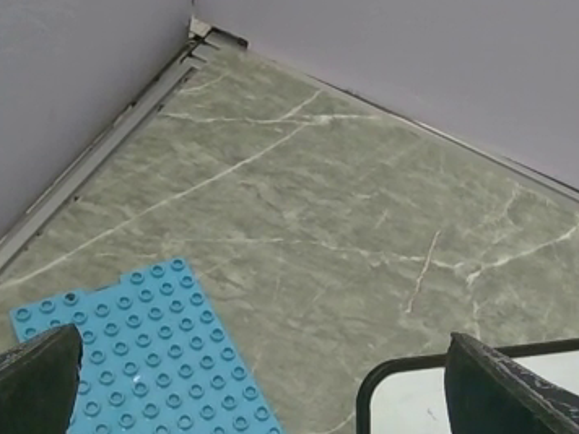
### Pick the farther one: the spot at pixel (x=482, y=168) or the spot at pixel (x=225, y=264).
spot at pixel (x=482, y=168)

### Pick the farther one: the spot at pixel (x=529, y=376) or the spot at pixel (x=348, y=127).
spot at pixel (x=348, y=127)

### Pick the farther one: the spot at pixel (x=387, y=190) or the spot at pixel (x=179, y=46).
spot at pixel (x=179, y=46)

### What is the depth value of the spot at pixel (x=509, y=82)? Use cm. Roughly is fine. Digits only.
64

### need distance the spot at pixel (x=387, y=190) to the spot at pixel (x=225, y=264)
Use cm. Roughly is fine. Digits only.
19

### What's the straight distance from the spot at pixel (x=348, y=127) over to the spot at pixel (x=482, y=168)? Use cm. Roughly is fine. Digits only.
15

